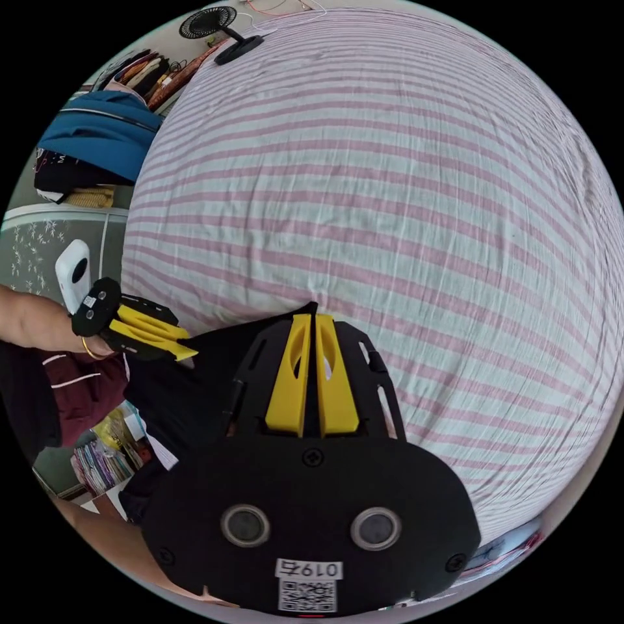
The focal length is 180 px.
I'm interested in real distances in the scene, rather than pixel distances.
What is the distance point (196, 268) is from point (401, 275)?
1.189 feet

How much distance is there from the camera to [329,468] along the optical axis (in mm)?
42

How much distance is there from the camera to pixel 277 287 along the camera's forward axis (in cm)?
26.5

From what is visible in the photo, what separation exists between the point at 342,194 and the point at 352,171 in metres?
0.039

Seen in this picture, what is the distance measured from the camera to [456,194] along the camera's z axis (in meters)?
0.158

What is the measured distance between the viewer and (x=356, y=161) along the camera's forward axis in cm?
19.5

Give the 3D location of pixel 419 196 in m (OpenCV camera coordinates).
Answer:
(0.137, -0.152, 0.178)

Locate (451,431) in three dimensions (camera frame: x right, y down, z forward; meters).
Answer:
(0.219, 0.181, 0.202)

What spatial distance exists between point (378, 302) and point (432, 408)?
17.8 cm

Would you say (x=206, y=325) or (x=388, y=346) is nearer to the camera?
(x=388, y=346)

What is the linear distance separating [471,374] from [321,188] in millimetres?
331

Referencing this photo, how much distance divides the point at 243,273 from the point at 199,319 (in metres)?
0.149

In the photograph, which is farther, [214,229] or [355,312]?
[214,229]

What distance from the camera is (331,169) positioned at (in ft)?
0.684

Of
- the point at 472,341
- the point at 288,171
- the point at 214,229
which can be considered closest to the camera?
the point at 472,341

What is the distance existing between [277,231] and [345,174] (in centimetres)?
12.8

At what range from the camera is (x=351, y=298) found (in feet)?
0.764

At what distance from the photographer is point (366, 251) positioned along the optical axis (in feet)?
0.707

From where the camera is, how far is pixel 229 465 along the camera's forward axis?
4.0cm

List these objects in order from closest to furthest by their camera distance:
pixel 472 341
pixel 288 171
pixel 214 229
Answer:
1. pixel 472 341
2. pixel 288 171
3. pixel 214 229

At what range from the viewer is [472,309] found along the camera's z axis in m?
0.177

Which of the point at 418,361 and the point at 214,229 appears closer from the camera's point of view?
the point at 418,361

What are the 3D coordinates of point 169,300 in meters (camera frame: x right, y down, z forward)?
(-0.344, -0.039, 0.361)
